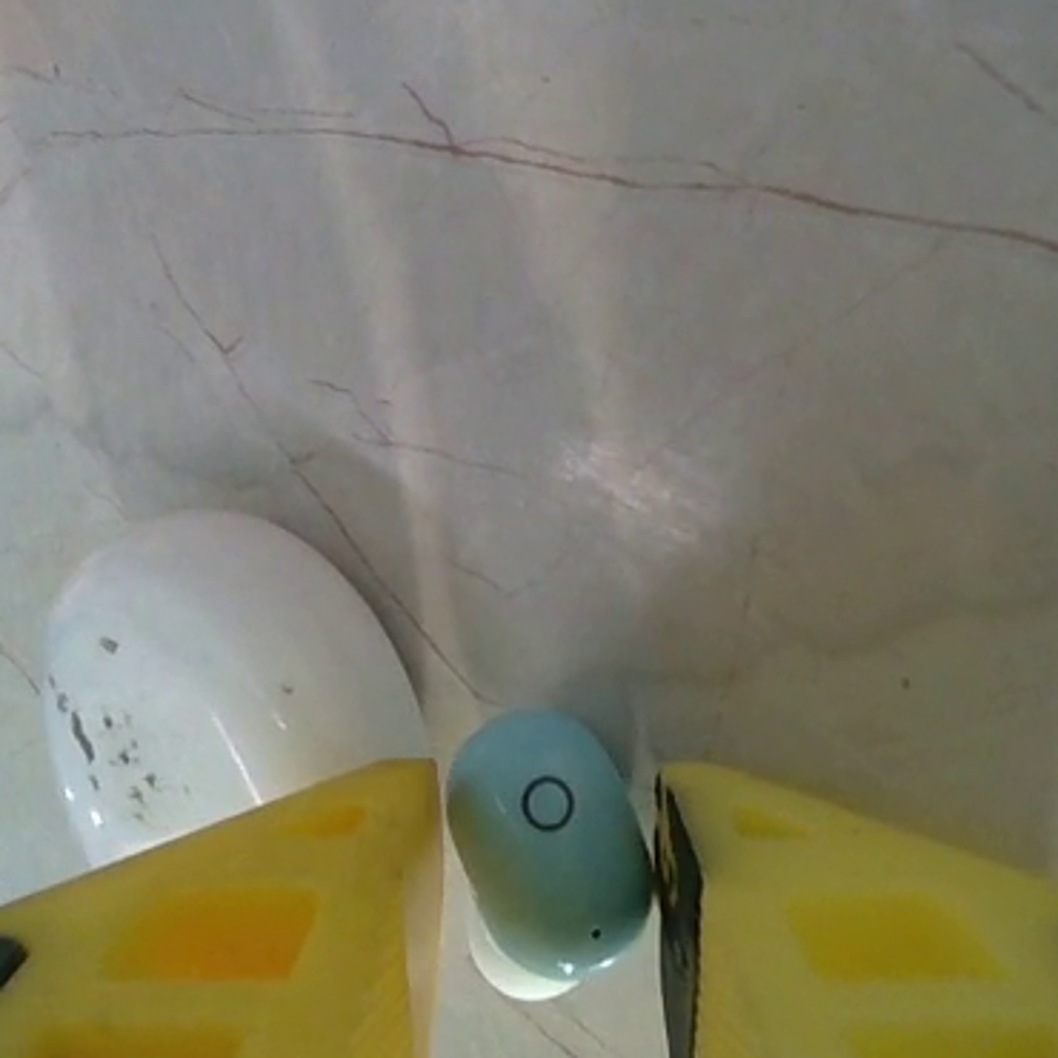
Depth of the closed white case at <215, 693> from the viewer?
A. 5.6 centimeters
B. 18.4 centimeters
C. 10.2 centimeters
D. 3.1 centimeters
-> C. 10.2 centimeters
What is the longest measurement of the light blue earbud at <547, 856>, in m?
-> 0.022 meters.
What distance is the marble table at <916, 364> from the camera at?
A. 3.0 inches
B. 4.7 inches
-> A. 3.0 inches
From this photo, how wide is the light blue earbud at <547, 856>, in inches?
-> 0.6 inches.
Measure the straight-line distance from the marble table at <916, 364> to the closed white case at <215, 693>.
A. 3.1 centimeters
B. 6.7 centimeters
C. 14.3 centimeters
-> B. 6.7 centimeters
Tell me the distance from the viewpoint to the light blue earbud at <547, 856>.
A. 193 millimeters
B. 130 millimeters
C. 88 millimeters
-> C. 88 millimeters
